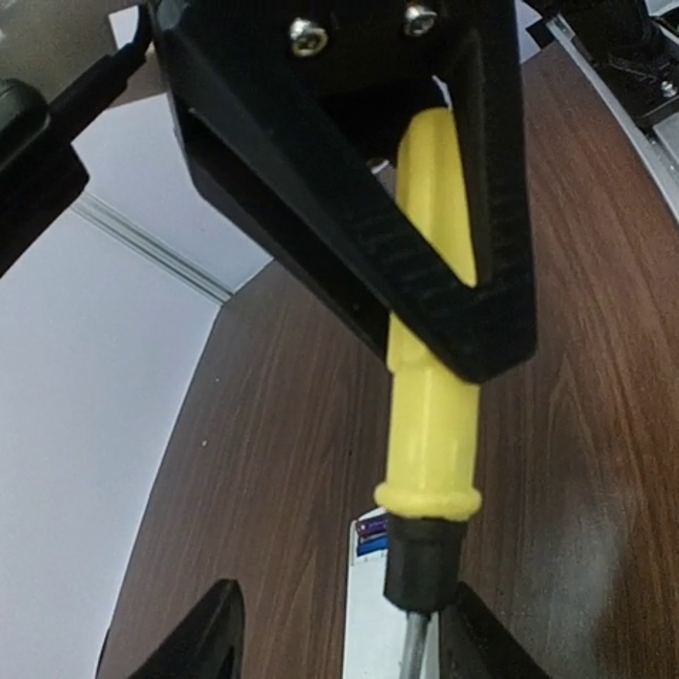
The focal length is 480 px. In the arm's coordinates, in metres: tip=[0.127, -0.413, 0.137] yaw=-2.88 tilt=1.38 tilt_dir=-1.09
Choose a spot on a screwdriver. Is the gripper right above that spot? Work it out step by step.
Screwdriver: at (429, 497)
Going straight down, the gripper lands at: (576, 654)
Error right in the image ≈ 0.036 m, after correcting for the viewing angle (in raw pixels, the point is left of the landing spot)
Error up in the image ≈ 0.006 m
Image right, in the arm's axes = (cos(yaw), sin(yaw)) = (cos(-2.88), sin(-2.88)) = (-0.966, -0.259)
Image up, in the arm's axes = (-sin(yaw), cos(yaw)) = (0.259, -0.966)
Move = error right * image right + error up * image up = 0.036 * (-0.966, -0.259) + 0.006 * (0.259, -0.966) = (-0.033, -0.015) m
Goal = tip + move = (0.127, -0.413) + (-0.033, -0.015) = (0.094, -0.428) m
Distance to move = sqrt((-0.033)^2 + (-0.015)^2) = 0.036 m
Lined up (within 0.02 m)? 0.036 >= 0.02, so no
